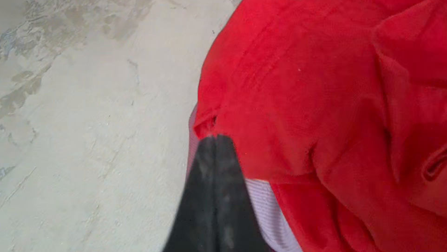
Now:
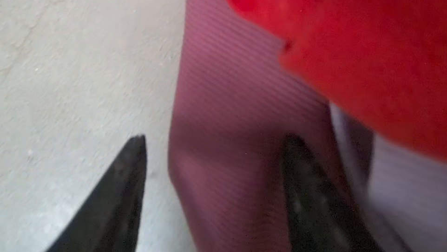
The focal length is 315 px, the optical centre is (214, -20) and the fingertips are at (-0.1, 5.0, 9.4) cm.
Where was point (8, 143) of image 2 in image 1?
[105, 215]
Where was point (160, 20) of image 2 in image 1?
[178, 145]
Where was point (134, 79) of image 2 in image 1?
[166, 177]
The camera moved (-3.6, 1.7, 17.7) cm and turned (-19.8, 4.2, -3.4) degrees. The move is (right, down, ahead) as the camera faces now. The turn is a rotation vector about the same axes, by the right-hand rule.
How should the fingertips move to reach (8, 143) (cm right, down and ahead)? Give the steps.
Same point in image 1: (105, 215)
Lens distortion: small
With the camera's turn undone = (105, 215) rotated by (19.8, -4.2, 3.4) degrees = (89, 74)
Disparity in x = 89 - 8 = 81 px
Pixels from centre = 89 - 214 = -125 px
Depth = (focal length * move right - pixels from centre * move ahead) / disparity = (315 * (-3.6) - (-125) * 17.7) / 81 = (-1134 - (-2212.5)) / 81 = 1078.5 / 81 = 13.3 cm
Right of the camera: about -8.7 cm
Down from the camera: about 6.5 cm
Offset = (right, down, depth) - fingertips = (-8.7, 6.5, 13.3) - (-0.1, 5.0, 9.4) = (-8.6, 1.5, 3.9) cm
Between the fingers? no
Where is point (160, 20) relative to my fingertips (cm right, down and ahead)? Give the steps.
Same point in image 1: (178, 145)
Lens distortion: small
With the camera's turn undone = (178, 145) rotated by (19.8, -4.2, 3.4) degrees = (153, 22)
Disparity in x = 153 - 160 = -7 px, too small to triangulate
Estimated depth: about 13.7 cm
Right of the camera = (x - centre x) * depth / focal length = (160 - 214) * 13.7 / 315 = -2.3 cm
Down from the camera = (y - centre y) * depth / focal length = (20 - (-20)) * 13.7 / 315 = 1.7 cm
Offset = (right, down, depth) - fingertips = (-2.3, 1.7, 13.7) - (-0.1, 5.0, 9.4) = (-2.2, -3.3, 4.3) cm
Between the fingers? no
